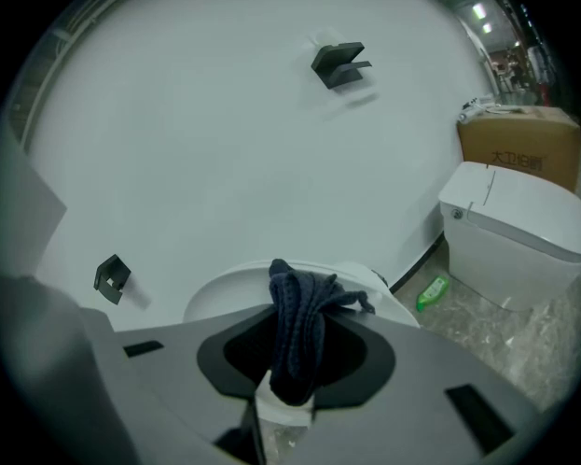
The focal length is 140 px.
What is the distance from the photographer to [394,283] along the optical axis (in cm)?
64.0

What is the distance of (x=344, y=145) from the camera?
38.5 cm

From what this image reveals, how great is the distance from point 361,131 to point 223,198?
48.7 centimetres

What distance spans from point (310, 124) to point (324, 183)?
182mm

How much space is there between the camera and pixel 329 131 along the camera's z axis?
36.6cm

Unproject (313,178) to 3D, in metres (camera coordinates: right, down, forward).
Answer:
(0.069, -0.161, 0.404)

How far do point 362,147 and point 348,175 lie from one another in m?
0.110

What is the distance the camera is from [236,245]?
0.423 meters

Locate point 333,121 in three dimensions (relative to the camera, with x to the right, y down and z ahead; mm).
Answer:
(129, -340, 358)

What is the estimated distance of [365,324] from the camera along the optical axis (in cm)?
6.6

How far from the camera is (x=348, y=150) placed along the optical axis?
1.287 feet

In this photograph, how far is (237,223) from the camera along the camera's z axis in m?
0.405

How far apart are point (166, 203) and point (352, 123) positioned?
2.073 feet

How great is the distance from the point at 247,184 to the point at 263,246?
0.192 meters

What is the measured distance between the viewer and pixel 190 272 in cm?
42.2

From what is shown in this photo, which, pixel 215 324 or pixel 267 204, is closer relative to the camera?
pixel 215 324

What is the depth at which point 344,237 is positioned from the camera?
48.5cm

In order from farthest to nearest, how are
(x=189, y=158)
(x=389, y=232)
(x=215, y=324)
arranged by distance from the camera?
(x=389, y=232)
(x=189, y=158)
(x=215, y=324)

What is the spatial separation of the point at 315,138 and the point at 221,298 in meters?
0.444

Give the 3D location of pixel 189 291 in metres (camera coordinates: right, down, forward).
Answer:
(-0.382, 0.221, 0.444)

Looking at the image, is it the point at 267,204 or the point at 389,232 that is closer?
the point at 267,204

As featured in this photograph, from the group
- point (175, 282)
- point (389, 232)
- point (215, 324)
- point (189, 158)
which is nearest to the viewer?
point (215, 324)

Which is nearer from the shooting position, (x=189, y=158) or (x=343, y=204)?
(x=189, y=158)
